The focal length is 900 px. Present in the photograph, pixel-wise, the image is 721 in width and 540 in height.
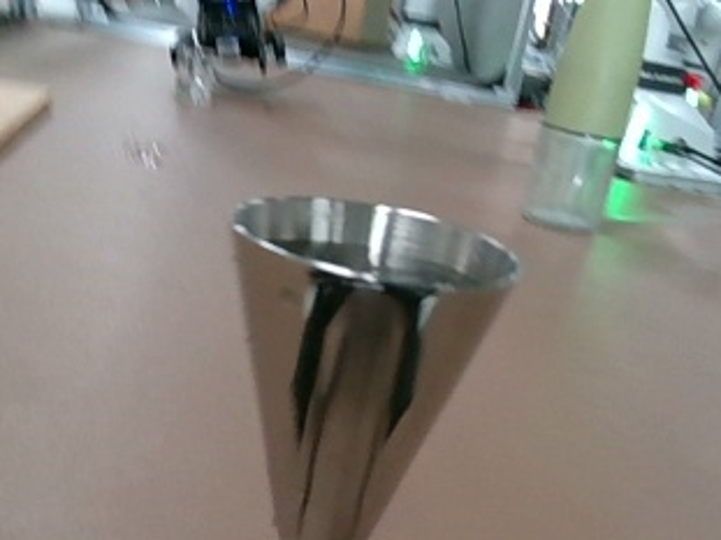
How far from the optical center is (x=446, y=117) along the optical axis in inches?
60.86

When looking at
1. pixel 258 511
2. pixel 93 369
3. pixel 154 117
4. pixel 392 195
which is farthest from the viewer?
pixel 154 117

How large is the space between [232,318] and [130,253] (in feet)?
0.319

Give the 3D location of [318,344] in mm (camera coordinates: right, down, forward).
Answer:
(-6, 11, 132)

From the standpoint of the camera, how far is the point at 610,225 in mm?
843

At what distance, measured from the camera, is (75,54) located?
1425 mm

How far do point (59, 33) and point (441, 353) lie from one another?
176.1cm

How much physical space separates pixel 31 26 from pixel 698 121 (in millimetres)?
1274

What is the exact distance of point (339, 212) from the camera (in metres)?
0.168

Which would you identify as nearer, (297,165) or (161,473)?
(161,473)

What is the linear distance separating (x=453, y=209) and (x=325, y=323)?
2.137 ft

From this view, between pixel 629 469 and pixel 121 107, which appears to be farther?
pixel 121 107

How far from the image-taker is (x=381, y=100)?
1607 mm

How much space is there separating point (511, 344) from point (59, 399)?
0.779 ft

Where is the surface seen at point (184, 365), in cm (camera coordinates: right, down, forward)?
(-7.1, 3.9, 36.1)

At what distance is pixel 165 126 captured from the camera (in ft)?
2.986

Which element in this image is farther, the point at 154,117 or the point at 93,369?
the point at 154,117

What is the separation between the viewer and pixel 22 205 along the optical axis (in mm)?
537

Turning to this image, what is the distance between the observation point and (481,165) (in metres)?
1.070

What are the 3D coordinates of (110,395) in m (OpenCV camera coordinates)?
(-0.091, 0.046, 0.324)

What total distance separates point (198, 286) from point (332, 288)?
1.105 ft

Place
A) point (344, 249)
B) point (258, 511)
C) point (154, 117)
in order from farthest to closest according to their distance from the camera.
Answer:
point (154, 117), point (258, 511), point (344, 249)

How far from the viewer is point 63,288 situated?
41.7 cm
